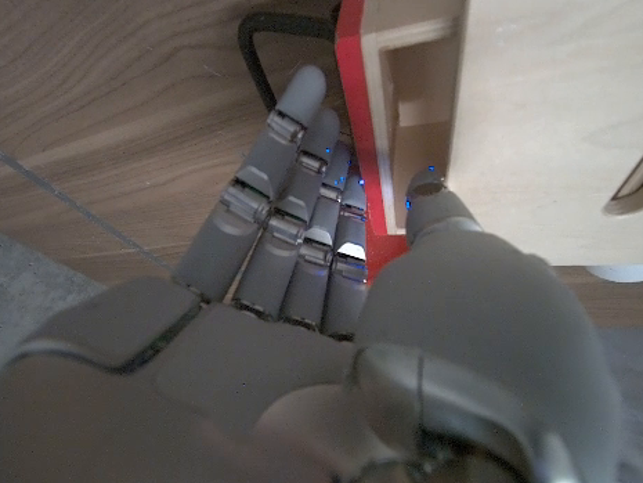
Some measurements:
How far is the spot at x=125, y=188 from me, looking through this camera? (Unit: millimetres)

359

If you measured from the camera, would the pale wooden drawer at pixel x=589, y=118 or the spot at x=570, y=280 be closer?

pale wooden drawer at pixel x=589, y=118

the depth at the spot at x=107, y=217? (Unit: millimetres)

418

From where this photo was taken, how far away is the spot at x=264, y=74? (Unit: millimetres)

226

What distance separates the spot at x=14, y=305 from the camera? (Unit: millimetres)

508

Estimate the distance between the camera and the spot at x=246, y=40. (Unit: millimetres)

205

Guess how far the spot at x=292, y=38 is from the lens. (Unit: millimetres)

205

